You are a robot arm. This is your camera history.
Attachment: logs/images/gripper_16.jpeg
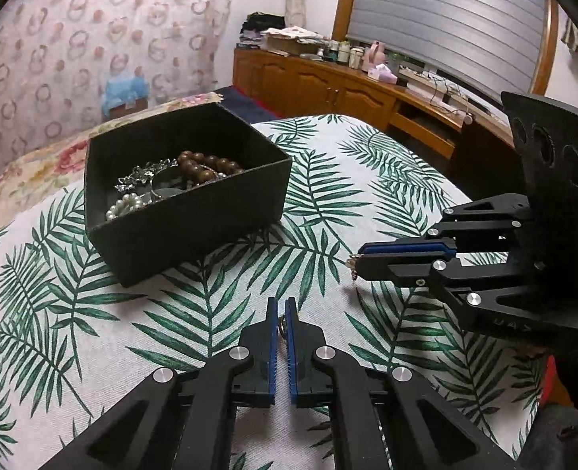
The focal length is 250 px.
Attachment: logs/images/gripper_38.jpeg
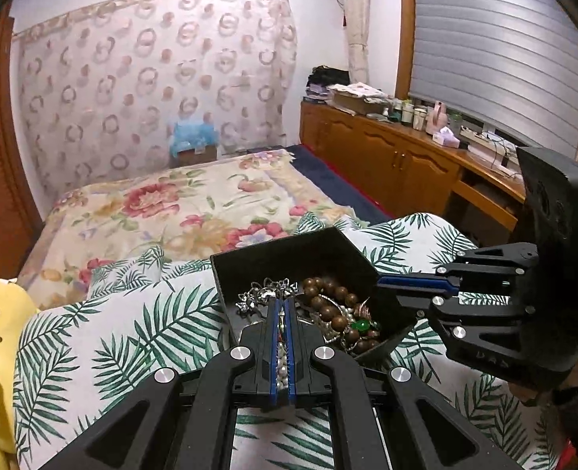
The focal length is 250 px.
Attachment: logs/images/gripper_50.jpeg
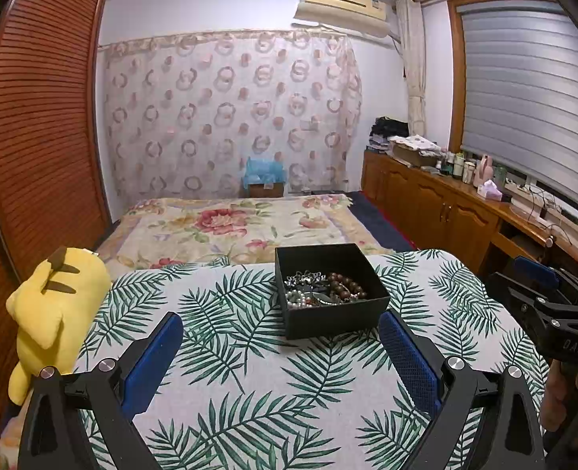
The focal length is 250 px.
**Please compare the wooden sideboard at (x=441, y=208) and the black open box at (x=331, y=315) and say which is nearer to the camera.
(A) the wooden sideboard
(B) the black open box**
(B)

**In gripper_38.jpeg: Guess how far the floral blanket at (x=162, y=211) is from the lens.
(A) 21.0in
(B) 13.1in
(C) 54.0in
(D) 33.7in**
(D)

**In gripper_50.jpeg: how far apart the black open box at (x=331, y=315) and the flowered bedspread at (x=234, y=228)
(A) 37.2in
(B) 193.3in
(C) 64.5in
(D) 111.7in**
(A)

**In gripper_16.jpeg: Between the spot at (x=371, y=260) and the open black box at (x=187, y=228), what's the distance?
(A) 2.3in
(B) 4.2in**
(B)

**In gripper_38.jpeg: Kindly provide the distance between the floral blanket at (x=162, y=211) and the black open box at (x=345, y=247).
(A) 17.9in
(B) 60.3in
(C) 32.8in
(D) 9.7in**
(C)

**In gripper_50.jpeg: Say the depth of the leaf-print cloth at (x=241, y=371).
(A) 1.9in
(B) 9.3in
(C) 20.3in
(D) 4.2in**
(B)

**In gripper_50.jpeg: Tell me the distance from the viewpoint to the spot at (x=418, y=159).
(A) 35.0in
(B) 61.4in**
(B)

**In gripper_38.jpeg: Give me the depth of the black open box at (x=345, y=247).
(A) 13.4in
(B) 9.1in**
(B)

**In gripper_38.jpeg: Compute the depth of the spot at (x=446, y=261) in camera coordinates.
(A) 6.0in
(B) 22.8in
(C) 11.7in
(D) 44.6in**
(C)

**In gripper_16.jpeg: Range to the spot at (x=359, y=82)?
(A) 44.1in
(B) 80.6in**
(A)

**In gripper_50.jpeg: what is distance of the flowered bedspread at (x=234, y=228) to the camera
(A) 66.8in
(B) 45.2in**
(B)

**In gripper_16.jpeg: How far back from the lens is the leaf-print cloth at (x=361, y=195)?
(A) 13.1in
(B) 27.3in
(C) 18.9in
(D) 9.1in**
(D)

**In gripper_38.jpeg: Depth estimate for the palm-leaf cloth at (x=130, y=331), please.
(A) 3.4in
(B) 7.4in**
(B)

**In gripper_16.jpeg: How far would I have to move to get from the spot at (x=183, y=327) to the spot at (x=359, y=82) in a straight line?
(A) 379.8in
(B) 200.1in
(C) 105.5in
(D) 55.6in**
(D)

